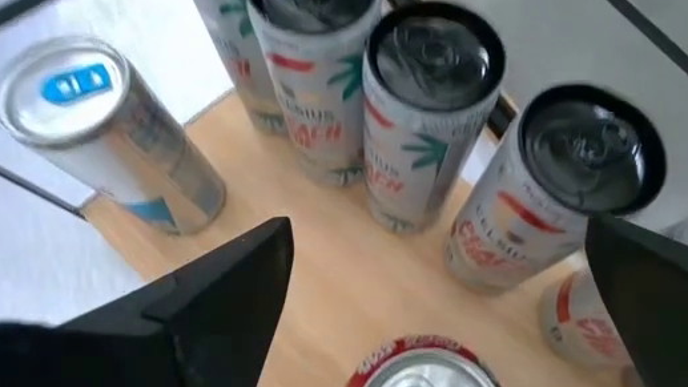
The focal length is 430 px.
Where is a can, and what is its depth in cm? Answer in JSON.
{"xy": [77, 108], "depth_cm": 17.2}
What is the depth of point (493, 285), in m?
0.25
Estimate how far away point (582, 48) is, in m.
1.49
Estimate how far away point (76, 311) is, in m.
0.30
